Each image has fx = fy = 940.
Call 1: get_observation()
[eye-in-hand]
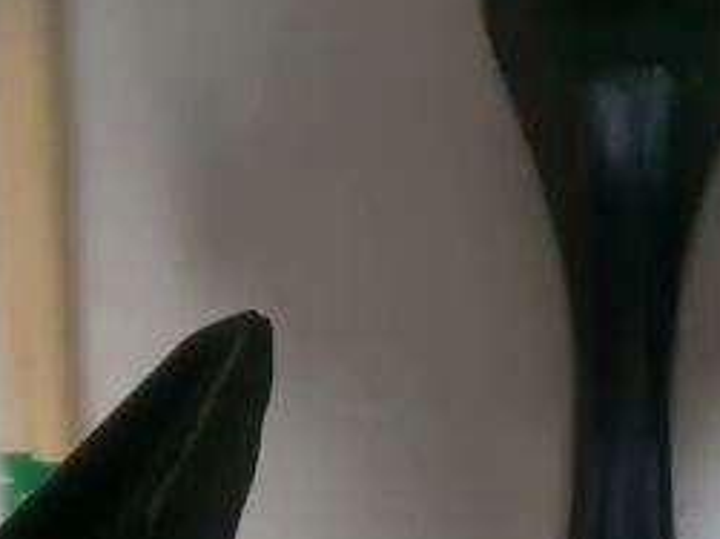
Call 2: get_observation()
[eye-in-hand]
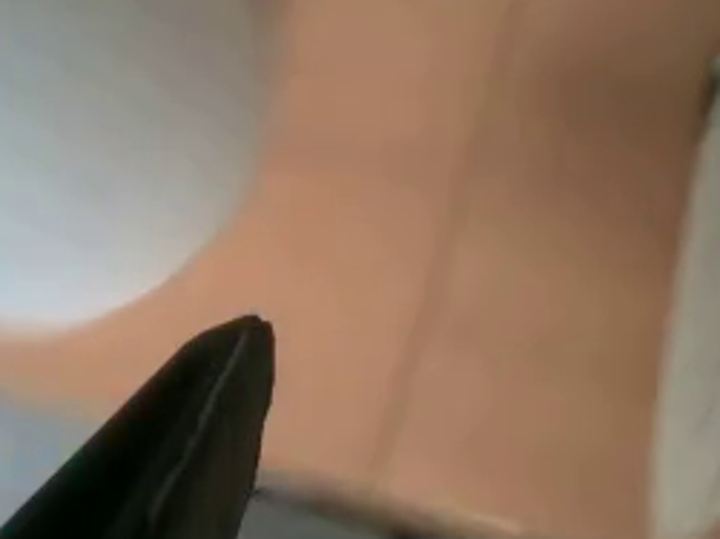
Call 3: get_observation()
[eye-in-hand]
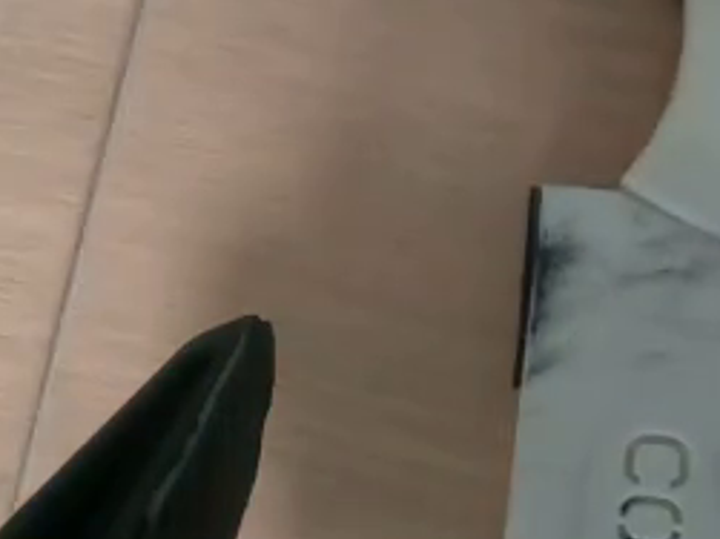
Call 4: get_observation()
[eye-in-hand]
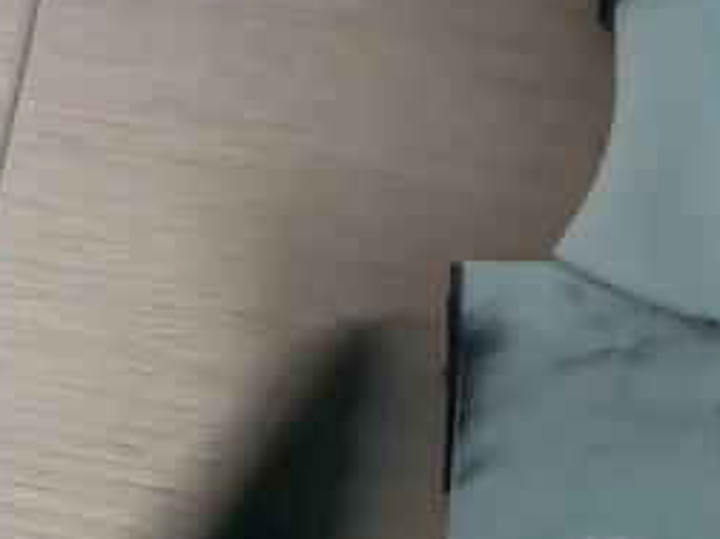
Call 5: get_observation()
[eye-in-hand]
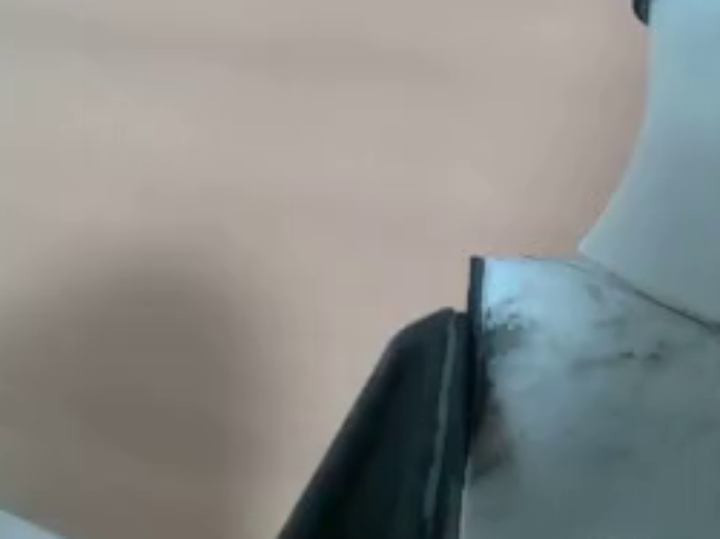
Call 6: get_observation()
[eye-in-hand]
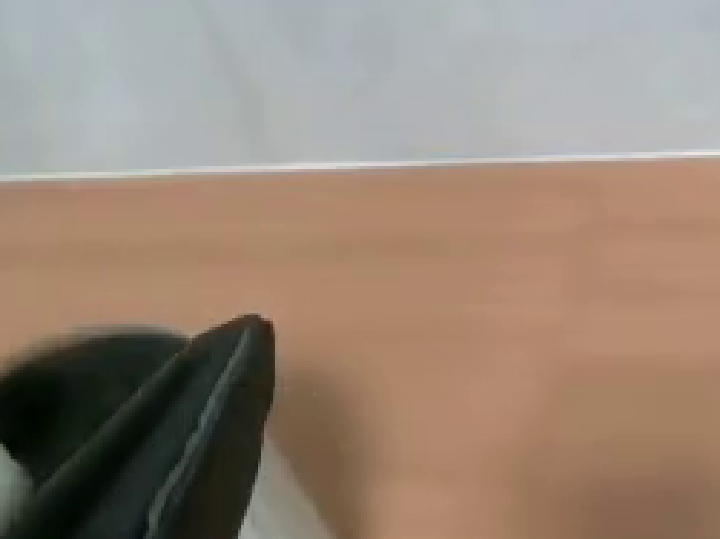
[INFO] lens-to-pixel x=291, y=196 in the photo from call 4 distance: 5.4 in
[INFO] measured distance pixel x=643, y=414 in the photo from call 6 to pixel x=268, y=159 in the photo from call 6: 18.5 in
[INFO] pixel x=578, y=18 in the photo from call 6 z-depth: 29.3 in
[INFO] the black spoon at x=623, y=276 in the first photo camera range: 5.6 in
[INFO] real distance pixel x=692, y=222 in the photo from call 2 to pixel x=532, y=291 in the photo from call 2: 2.2 in
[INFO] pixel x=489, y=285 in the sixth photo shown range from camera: 28.3 in
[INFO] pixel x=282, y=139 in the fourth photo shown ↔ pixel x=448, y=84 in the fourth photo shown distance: 1.0 in
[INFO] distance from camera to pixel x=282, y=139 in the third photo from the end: 5.4 in
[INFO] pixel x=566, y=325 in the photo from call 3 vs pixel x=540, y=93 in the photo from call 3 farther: pixel x=540, y=93 in the photo from call 3
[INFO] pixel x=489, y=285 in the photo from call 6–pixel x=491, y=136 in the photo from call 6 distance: 6.9 in
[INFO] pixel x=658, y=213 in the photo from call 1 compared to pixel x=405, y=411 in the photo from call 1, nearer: pixel x=658, y=213 in the photo from call 1
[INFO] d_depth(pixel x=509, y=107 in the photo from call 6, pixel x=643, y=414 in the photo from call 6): 9.1 in
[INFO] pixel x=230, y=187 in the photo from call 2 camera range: 12.9 in
